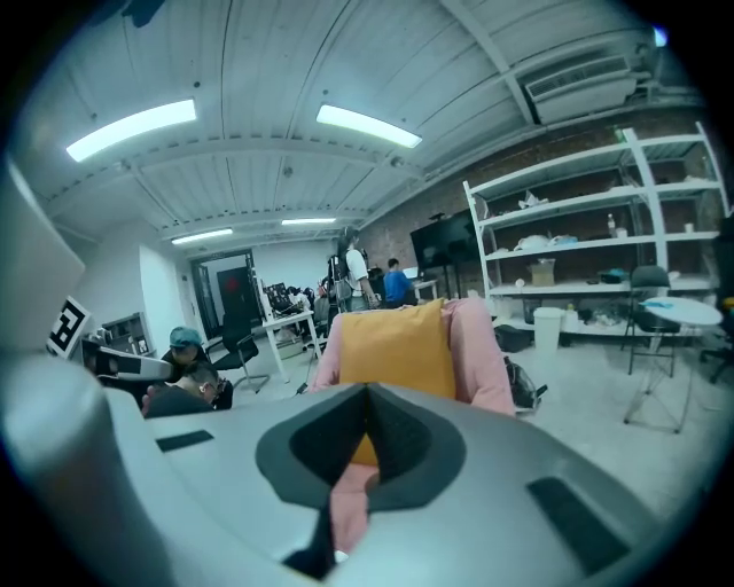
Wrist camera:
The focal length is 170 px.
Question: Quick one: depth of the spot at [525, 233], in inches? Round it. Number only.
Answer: 69

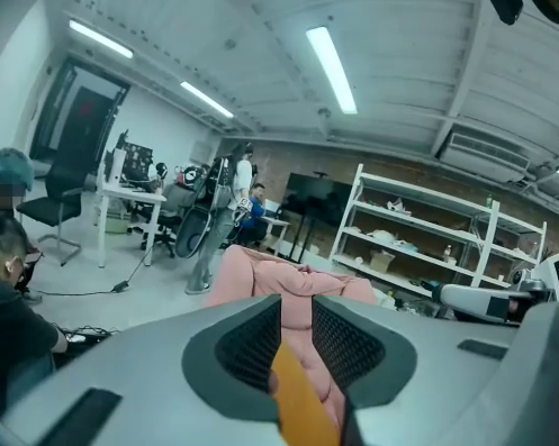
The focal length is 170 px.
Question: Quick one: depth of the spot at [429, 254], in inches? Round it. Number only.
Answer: 77

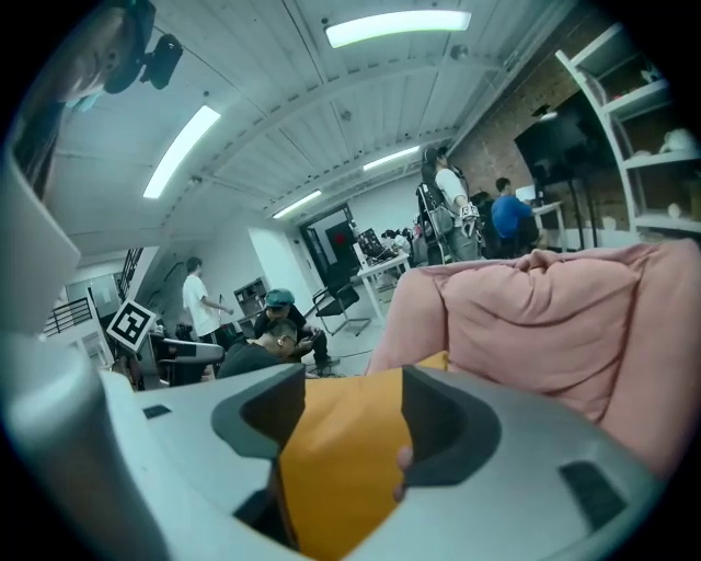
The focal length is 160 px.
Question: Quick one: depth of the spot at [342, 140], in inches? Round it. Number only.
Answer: 89

